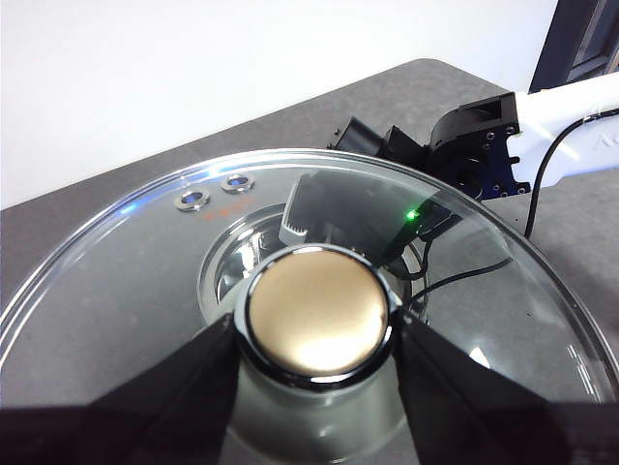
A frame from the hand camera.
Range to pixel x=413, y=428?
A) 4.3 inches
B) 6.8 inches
A
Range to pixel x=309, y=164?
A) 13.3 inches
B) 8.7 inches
B
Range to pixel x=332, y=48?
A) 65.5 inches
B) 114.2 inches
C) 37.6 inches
C
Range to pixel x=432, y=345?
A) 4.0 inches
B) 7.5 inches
A
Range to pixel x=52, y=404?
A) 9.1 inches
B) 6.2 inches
B
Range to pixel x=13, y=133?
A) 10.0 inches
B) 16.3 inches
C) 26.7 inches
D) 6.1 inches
C
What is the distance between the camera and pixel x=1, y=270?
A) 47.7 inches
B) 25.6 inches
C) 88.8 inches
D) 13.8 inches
B
